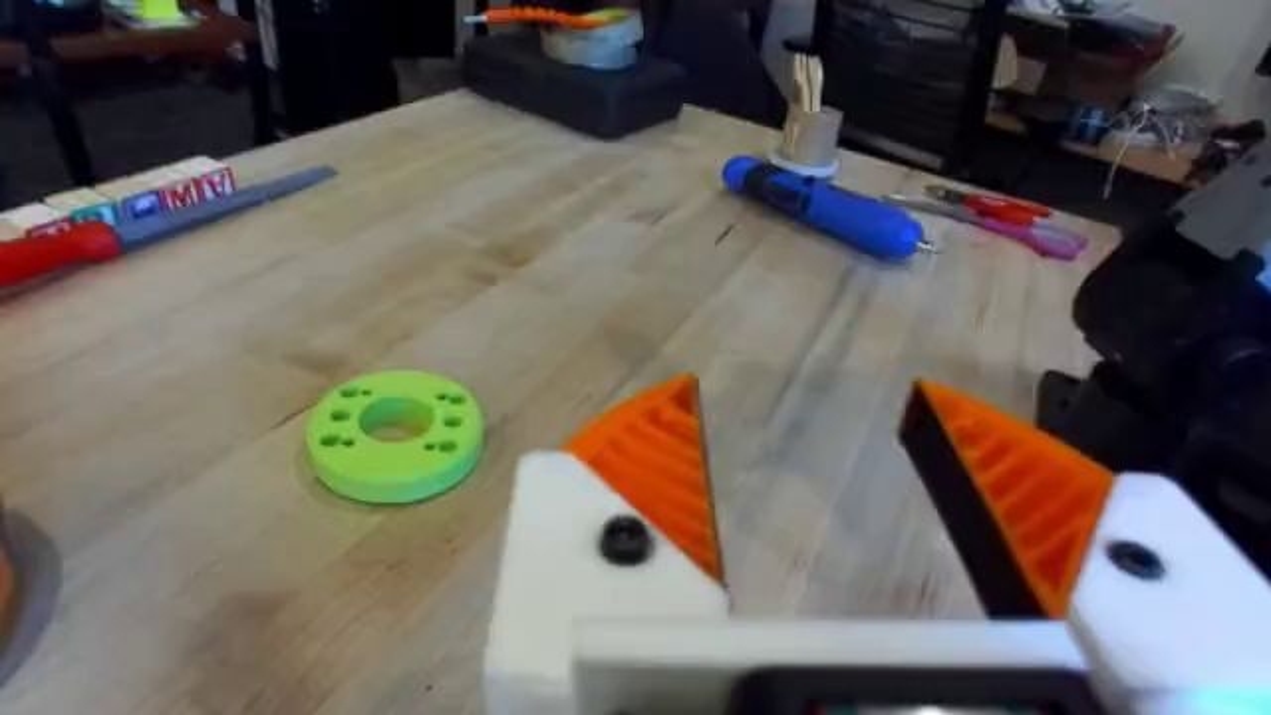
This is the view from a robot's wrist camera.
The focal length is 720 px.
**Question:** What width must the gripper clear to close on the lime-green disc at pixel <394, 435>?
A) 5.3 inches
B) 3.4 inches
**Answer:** B

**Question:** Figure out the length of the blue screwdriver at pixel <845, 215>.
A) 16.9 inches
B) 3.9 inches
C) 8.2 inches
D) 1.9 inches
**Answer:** C

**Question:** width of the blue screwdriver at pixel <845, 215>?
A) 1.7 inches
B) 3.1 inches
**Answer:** A

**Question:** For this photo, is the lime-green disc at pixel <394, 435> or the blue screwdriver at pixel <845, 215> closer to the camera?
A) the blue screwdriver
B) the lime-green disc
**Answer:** B

